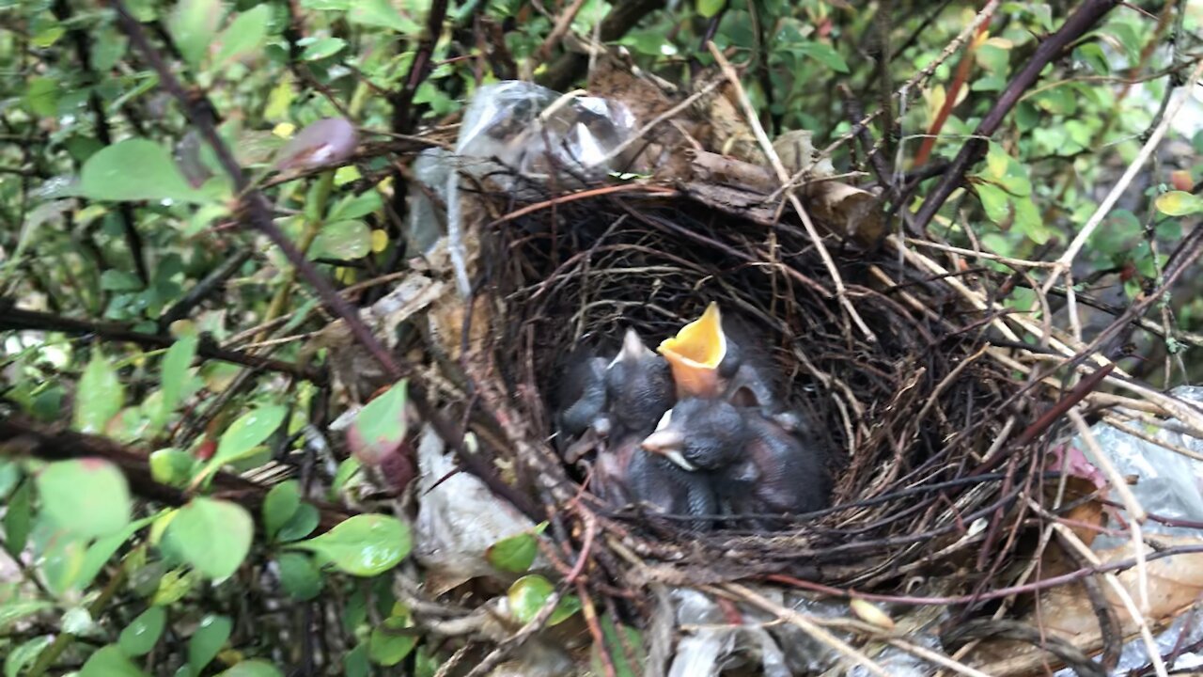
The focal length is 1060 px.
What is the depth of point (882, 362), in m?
0.24
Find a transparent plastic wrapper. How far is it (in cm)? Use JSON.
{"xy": [541, 136], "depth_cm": 22.4}
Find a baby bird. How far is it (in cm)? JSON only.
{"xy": [630, 431], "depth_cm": 25.7}
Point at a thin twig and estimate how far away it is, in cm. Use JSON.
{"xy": [793, 199], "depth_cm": 22.4}
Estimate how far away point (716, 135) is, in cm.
23.9
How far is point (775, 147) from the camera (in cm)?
23.4
